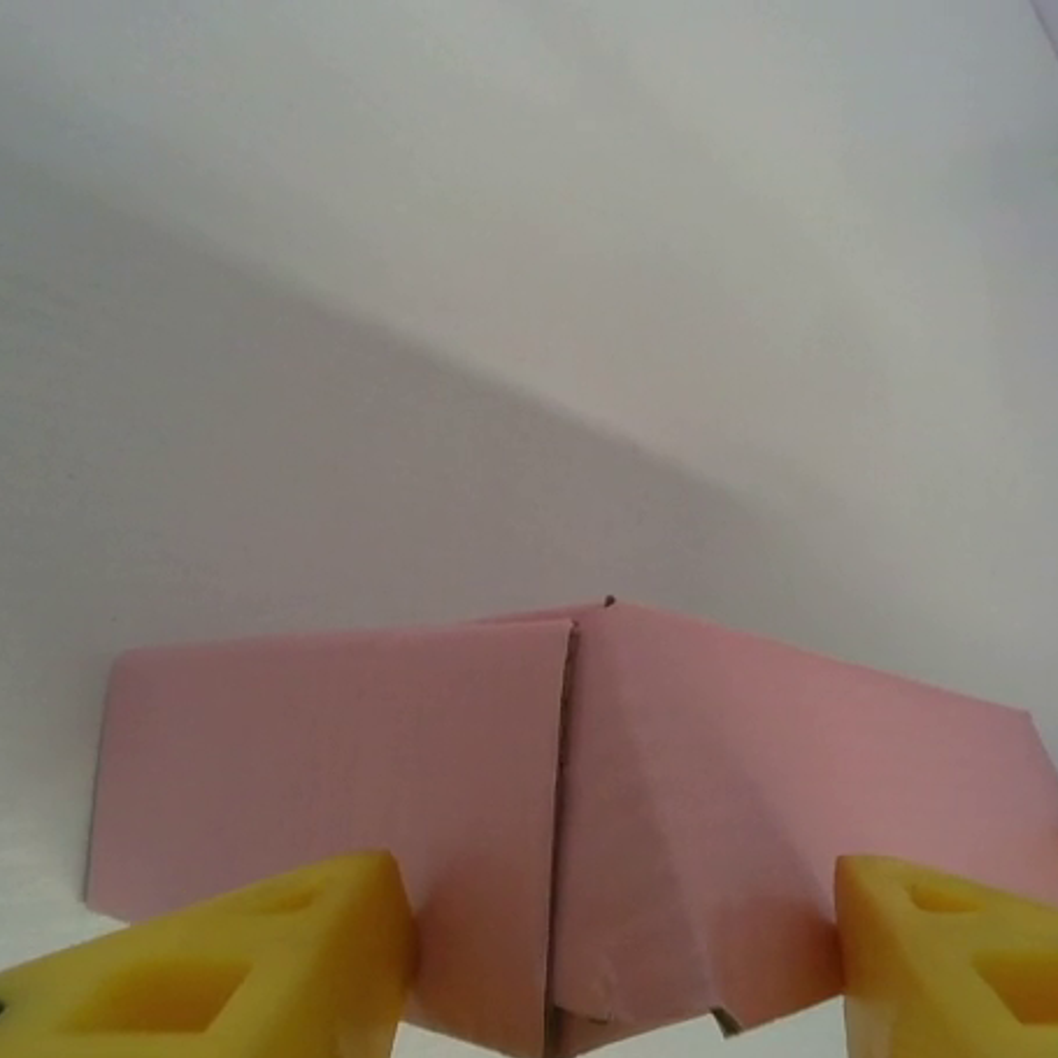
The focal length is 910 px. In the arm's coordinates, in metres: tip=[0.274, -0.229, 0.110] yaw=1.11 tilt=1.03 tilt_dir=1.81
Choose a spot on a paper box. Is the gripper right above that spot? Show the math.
Paper box: at (661, 794)
Spot straight below the gripper: (624, 896)
Gap right in the picture ~ -0.002 m
Gap up in the picture ~ 0.011 m
Picture right, in the arm's axes = (cos(yaw), sin(yaw)) = (cos(1.11), sin(1.11)) = (0.445, 0.896)
Picture up, in the arm's axes = (-sin(yaw), cos(yaw)) = (-0.896, 0.445)
Move = gap right * picture right + gap up * picture up = -0.002 * (0.445, 0.896) + 0.011 * (-0.896, 0.445) = (-0.011, 0.003) m
New position = tip + move = (0.274, -0.229) + (-0.011, 0.003) = (0.263, -0.226) m
Length of the move = sqrt((-0.011)**2 + 0.003**2) = 0.011 m
Lined up (within 0.02 m)? 0.011 < 0.02, so yes
